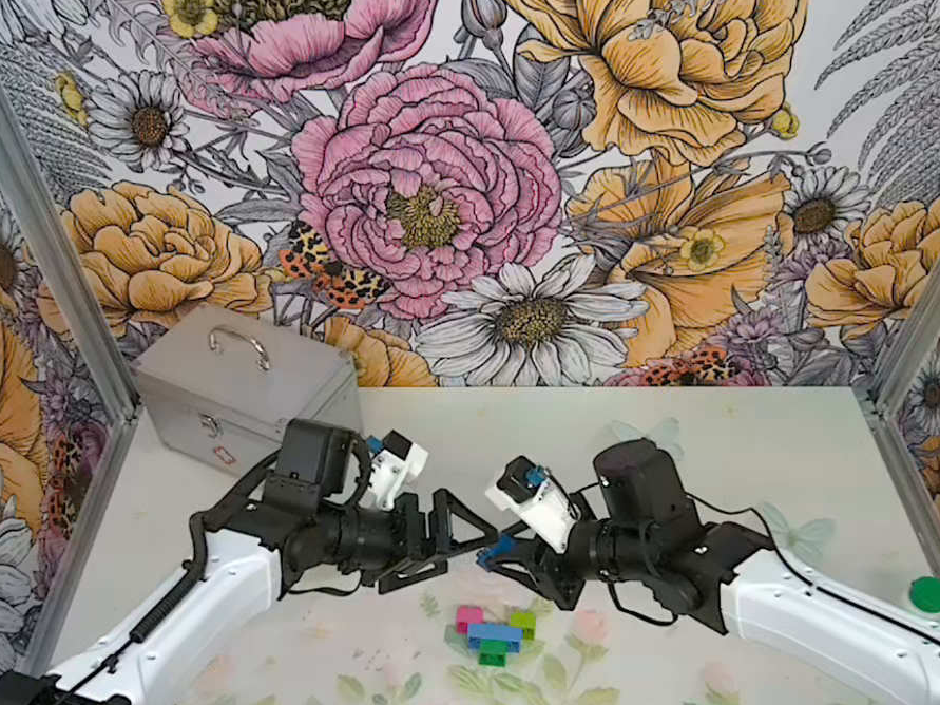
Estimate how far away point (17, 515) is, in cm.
99.4
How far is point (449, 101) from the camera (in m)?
0.93
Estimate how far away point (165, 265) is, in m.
1.10
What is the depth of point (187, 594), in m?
0.54
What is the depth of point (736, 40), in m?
0.88
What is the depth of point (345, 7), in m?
0.85
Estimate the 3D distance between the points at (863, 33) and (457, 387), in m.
0.70
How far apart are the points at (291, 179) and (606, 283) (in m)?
0.44
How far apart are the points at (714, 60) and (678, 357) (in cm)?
44.4
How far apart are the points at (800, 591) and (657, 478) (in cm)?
14.5
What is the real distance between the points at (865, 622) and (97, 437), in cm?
108.3
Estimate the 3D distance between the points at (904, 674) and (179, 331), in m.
0.94
